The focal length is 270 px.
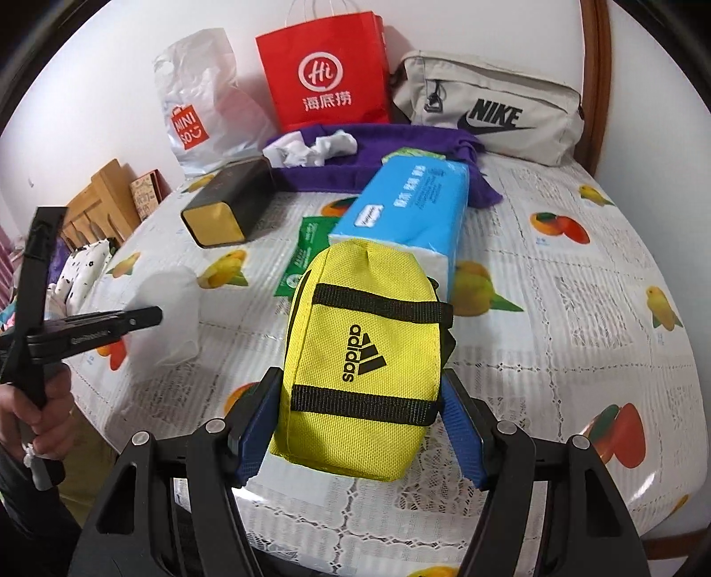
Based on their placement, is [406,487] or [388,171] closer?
[406,487]

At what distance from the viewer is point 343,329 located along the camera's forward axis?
11.6 centimetres

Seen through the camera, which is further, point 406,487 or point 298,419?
point 406,487

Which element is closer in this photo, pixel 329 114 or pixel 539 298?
pixel 539 298

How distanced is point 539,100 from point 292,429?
1.819 ft

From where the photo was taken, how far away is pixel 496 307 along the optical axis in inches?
7.82

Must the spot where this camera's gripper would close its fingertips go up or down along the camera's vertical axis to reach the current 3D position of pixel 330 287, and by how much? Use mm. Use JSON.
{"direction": "up", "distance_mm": 43}

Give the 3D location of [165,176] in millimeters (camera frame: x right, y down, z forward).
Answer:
(-669, -430, 688)

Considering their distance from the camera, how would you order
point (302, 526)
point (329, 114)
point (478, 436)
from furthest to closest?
1. point (329, 114)
2. point (302, 526)
3. point (478, 436)

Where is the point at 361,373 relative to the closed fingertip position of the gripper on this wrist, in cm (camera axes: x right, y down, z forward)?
(-0.1, -0.8, -2.2)

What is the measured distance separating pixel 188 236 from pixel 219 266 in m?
0.124

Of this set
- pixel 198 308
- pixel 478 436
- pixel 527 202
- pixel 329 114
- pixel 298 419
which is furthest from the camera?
pixel 329 114

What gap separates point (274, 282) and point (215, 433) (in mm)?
191

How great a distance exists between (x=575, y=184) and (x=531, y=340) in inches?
13.98

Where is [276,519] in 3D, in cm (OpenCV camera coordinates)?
(-5.1, 13.2, 12.0)

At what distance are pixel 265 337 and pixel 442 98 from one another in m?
0.459

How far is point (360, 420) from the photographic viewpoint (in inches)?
3.75

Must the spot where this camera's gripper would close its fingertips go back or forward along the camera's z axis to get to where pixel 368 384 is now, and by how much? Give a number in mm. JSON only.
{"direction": "back", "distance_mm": 25}

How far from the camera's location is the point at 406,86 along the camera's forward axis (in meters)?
0.396

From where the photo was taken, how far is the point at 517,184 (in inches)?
12.52

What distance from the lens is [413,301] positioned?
0.415ft

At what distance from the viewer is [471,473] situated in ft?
0.219

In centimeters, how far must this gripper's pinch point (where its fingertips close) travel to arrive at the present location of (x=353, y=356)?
2.4

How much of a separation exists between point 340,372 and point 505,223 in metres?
0.255

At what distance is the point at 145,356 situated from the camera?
193 mm

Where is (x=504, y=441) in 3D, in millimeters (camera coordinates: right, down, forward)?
(42, 42, 66)

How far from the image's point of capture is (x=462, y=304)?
0.672 feet
